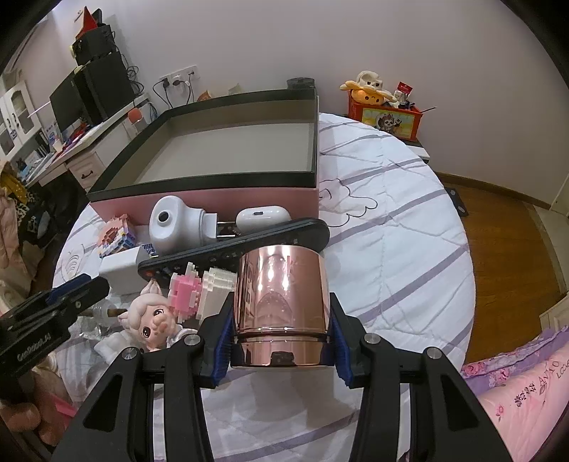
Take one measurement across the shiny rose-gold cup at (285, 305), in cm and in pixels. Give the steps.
True size ≈ 4.4 cm
Edge pixels: (233, 306), (328, 305)
Size in the image = √((328 − 233)² + (306 − 305)²) = 95 px
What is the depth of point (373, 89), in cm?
65.8
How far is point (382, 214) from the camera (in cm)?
19.2
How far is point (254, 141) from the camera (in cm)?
29.1
